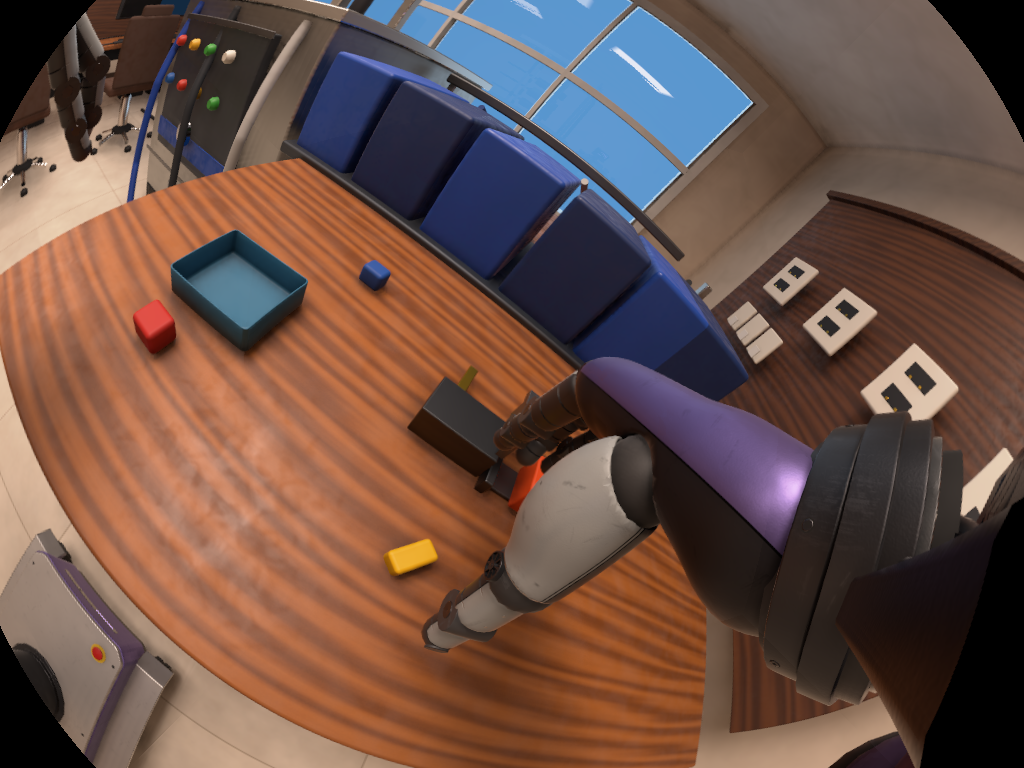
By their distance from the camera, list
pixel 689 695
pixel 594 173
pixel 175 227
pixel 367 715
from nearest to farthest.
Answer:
pixel 367 715 → pixel 175 227 → pixel 689 695 → pixel 594 173

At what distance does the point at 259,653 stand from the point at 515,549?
32.1 cm

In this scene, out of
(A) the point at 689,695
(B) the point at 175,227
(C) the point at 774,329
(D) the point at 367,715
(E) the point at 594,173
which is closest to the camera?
(D) the point at 367,715

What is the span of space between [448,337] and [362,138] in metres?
0.64

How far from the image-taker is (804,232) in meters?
1.51

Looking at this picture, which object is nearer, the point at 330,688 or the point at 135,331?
the point at 330,688

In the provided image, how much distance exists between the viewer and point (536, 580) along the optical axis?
0.437 ft

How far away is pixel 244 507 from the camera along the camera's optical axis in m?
0.28

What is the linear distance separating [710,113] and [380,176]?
3.44 meters

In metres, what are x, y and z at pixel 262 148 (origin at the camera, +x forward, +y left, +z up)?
(0.774, 0.887, 0.837)

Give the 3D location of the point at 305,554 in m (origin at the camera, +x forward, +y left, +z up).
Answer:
(0.294, 0.227, -0.187)

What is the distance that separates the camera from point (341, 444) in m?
0.40

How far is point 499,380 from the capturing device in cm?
67.9

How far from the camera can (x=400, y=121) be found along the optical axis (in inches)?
25.33

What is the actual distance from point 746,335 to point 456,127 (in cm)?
161.6

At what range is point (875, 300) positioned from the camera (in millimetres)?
844

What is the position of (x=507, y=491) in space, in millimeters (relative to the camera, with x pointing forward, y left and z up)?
(514, 7, -167)

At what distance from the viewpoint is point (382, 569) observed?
1.115 feet

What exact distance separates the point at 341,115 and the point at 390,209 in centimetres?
33.8

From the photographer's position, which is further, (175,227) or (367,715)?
(175,227)

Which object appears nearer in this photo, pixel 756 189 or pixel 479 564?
pixel 479 564

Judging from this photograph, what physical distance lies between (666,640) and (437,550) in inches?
20.80

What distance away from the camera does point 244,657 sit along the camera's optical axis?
0.18 meters
